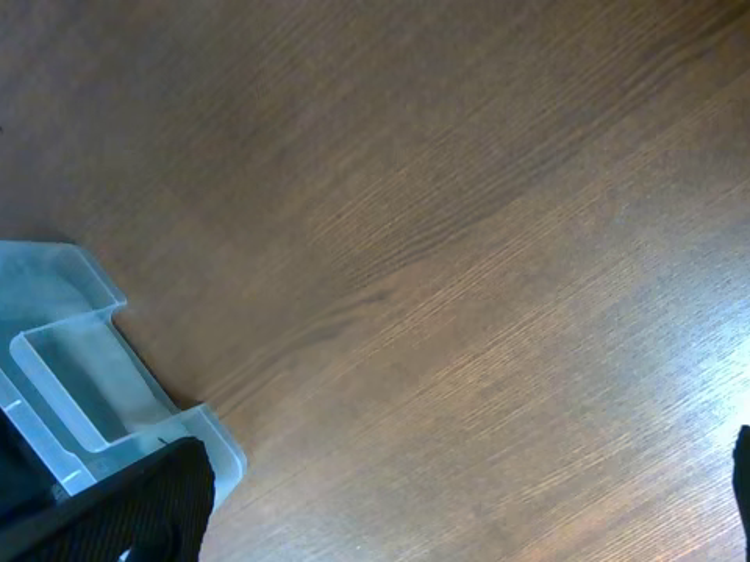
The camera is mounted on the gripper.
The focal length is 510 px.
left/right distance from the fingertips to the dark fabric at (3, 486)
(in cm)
It's 31.9 centimeters left.
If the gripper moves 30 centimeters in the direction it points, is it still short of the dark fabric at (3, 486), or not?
no
